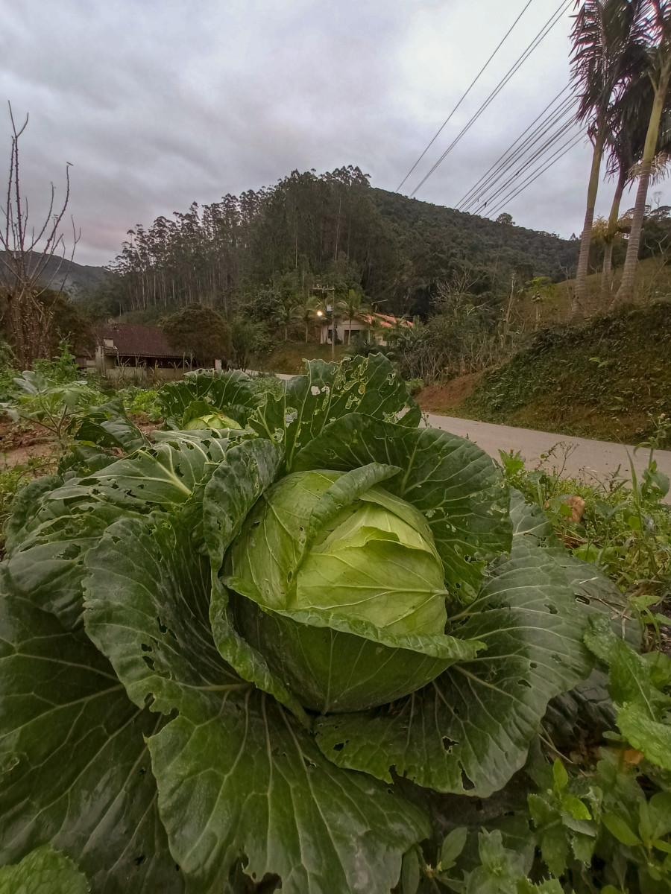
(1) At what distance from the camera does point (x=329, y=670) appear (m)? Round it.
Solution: It's roughly 0.71 m from the lens.
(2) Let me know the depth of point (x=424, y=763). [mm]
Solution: The camera is 702 mm from point (x=424, y=763).
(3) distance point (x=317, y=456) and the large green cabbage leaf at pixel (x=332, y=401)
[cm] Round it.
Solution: About 8 cm apart.
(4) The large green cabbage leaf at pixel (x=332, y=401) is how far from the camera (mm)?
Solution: Estimated at 749 mm.
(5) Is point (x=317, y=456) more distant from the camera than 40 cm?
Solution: Yes.
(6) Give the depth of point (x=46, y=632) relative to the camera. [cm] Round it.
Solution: Estimated at 70 cm.
